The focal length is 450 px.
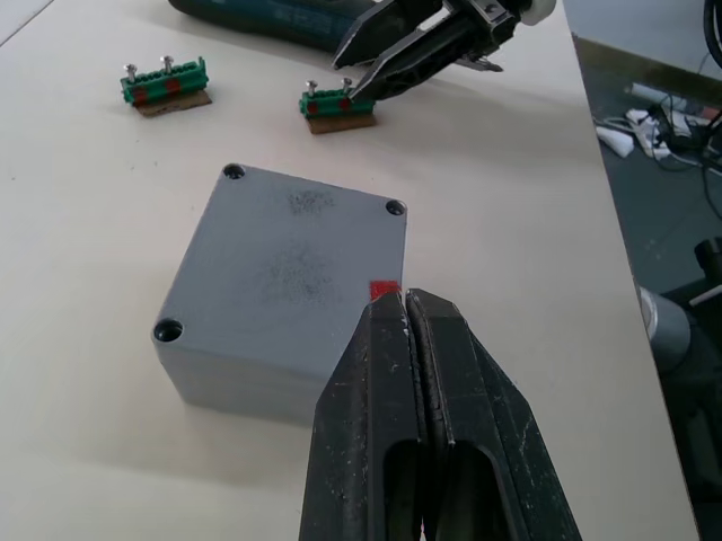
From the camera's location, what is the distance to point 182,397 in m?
0.152

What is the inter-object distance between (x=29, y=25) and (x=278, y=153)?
0.182m

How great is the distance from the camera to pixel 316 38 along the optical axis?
0.919 feet

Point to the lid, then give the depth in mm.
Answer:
(290, 249), 142 mm

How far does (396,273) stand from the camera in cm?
14.3

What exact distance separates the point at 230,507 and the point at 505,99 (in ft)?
1.000

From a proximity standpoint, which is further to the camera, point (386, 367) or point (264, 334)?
point (264, 334)

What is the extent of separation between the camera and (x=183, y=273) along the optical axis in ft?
0.425

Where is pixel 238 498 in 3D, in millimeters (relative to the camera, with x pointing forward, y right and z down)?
(151, -43, 78)

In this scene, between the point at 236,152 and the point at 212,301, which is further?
the point at 236,152

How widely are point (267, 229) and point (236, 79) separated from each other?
176 mm

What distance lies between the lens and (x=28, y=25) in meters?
0.270

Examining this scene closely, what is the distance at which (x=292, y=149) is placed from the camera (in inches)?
9.85

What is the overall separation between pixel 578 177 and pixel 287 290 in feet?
0.777

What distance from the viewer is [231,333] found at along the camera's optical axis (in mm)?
122

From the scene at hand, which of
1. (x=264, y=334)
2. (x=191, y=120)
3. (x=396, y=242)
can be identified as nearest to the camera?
(x=264, y=334)

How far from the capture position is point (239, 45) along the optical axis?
29.3 cm

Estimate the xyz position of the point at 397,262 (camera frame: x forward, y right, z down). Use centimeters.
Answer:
(14.5, 1.1, -0.3)
